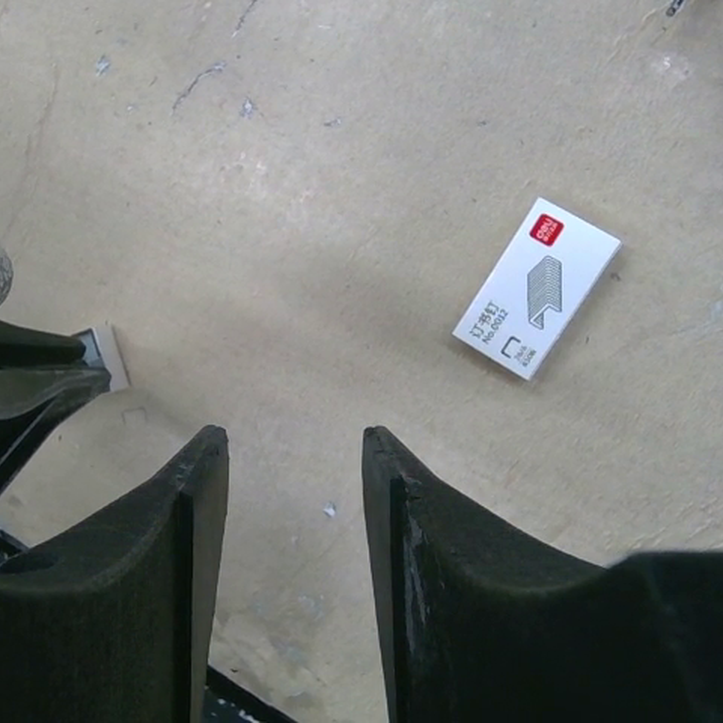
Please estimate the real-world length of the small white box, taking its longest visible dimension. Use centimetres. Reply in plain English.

From one end to the other, the small white box is roughly 5.3 cm.

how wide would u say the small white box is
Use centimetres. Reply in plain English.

The estimated width of the small white box is 3.0 cm.

